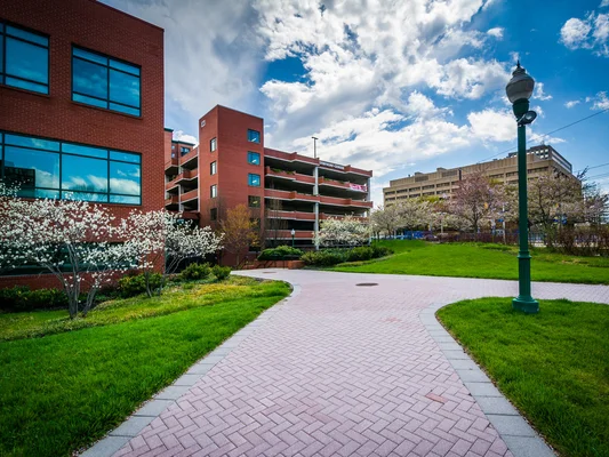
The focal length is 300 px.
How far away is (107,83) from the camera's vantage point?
49.7 feet

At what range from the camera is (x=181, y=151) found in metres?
46.8

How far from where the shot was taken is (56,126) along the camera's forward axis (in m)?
13.6

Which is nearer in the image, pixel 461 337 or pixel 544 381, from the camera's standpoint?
pixel 544 381

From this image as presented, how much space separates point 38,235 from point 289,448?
37.0 ft

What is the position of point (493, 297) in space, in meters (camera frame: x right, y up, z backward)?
(5.44, -1.99, -8.64)

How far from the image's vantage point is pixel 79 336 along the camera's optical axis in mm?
6203

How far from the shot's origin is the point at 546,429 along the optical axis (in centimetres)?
271

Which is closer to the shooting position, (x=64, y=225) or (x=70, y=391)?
(x=70, y=391)

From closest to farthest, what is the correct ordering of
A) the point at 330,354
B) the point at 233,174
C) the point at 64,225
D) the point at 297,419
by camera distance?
the point at 297,419 → the point at 330,354 → the point at 64,225 → the point at 233,174

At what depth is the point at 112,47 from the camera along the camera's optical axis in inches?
600

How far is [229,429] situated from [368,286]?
33.2 feet

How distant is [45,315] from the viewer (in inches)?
399

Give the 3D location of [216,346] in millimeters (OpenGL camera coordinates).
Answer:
(-1559, -2108, -5458)

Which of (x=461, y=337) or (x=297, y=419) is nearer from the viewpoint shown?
(x=297, y=419)

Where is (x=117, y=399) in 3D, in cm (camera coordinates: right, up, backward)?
(-210, -192, -347)

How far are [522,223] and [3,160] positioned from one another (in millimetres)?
18186

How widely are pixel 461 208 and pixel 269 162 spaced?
80.5ft

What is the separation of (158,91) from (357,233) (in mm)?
22769

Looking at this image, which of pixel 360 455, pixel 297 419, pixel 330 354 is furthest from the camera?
pixel 330 354

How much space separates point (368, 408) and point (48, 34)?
18863mm

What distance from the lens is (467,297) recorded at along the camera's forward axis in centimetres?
923

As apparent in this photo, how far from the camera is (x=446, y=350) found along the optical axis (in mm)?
4938
